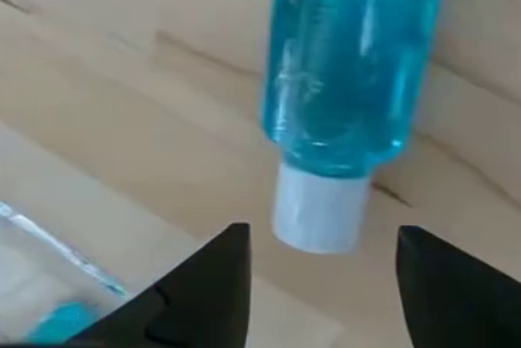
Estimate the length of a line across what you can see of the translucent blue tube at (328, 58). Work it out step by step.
Physical span ≈ 3.5 cm
Opposite edges: (270, 51), (422, 71)
Span in the image = √((422 − 270)² + (71 − 51)²) = 153 px
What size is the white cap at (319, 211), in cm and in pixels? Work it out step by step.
Physical span ≈ 2.2 cm
Opposite edges: (275, 204), (363, 219)
Span in the image = √((363 − 275)² + (219 − 204)²) = 89 px
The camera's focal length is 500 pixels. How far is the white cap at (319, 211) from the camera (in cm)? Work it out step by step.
Distance = focal length × physical span / span in the image = 500 × 2.2 / 89 = 12.4 cm
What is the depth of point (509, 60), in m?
0.114
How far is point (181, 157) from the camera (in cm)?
14.9
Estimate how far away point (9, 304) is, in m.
0.192
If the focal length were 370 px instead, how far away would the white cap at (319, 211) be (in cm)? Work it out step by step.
Distance = focal length × physical span / span in the image = 370 × 2.2 / 89 = 9.1 cm
